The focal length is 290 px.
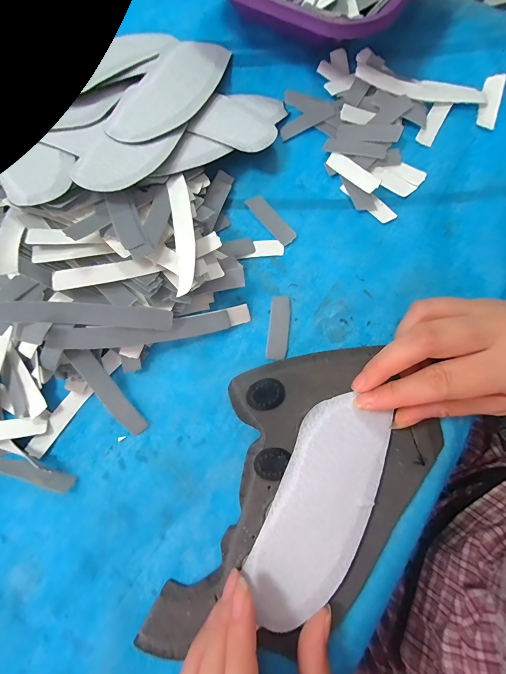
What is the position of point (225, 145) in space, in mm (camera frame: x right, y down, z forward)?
(-20, -140, 214)

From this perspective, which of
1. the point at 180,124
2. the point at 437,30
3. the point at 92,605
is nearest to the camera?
the point at 92,605

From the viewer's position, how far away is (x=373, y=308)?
20.5cm

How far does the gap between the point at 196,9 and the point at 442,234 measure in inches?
11.22

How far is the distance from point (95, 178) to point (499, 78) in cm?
31.2

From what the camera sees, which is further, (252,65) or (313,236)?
(252,65)

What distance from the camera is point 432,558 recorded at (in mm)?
280

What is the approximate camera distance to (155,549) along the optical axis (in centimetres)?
18.1

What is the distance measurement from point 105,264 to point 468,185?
10.50 inches

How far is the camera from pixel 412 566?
29.4 cm

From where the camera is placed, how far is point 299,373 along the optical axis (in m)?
0.193

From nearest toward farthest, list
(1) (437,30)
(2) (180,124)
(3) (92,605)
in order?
(3) (92,605) < (2) (180,124) < (1) (437,30)

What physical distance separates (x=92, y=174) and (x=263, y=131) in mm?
125

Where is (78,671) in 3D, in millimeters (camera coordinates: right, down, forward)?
(-97, 186, 163)

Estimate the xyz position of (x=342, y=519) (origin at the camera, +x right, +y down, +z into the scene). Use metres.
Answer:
(0.052, 0.107, 0.171)

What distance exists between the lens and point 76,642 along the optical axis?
6.58 inches

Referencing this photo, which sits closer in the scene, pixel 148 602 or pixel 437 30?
pixel 148 602

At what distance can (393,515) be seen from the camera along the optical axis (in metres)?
0.177

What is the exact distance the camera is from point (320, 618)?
158 millimetres

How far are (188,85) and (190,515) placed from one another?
30.6cm

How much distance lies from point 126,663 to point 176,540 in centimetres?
6.5

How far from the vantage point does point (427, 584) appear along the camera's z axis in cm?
27.5

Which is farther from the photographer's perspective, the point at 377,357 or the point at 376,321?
the point at 376,321
